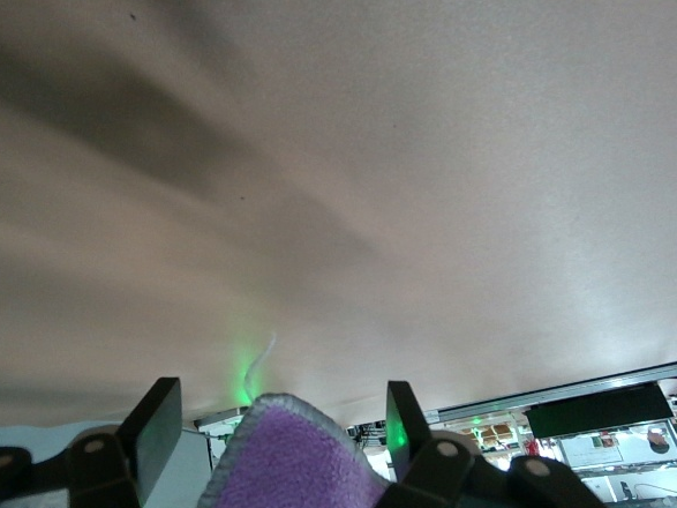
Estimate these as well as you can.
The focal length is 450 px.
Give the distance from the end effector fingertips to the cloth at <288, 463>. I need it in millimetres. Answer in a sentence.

The distance separating the cloth at <288, 463> from the fingertips is 19 mm.

